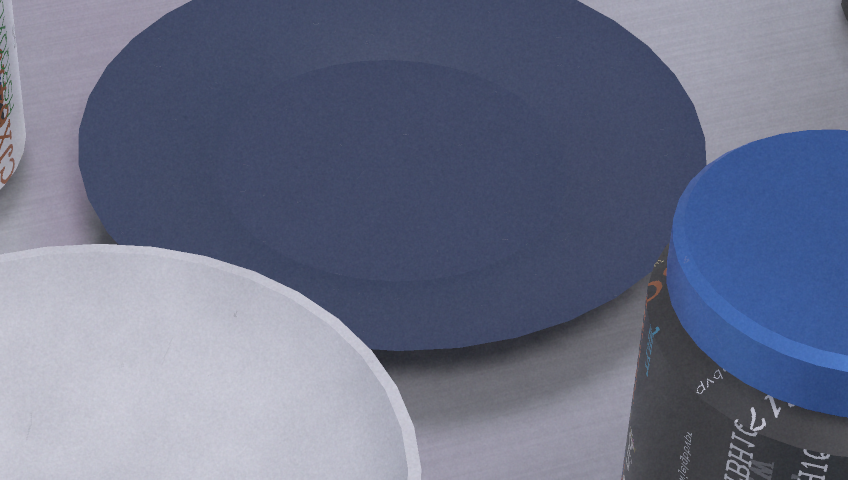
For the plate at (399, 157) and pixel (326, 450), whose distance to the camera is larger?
plate at (399, 157)
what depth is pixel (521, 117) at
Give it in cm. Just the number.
66
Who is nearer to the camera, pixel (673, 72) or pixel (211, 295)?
pixel (211, 295)
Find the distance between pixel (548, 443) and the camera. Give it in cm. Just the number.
56
